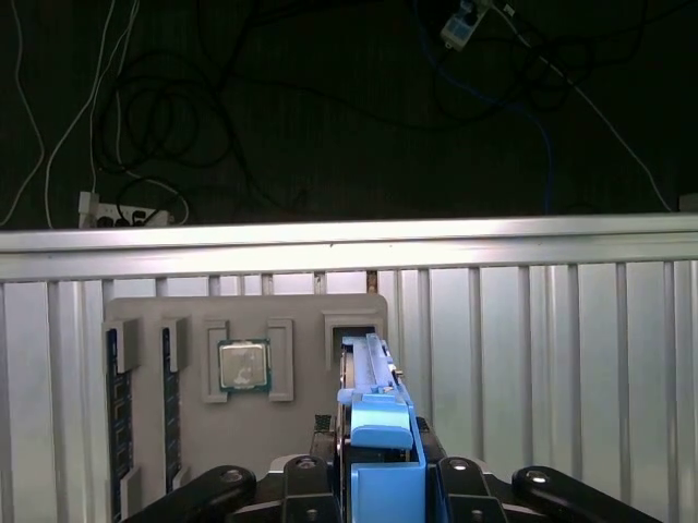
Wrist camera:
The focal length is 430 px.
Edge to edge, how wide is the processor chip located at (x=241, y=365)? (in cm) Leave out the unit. 3.6
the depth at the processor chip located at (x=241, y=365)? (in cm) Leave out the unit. 30.6
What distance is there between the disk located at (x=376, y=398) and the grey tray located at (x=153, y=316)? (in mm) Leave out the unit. 228
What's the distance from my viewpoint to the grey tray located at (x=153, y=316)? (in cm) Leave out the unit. 31.4
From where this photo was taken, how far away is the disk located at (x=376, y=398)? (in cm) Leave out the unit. 14.4
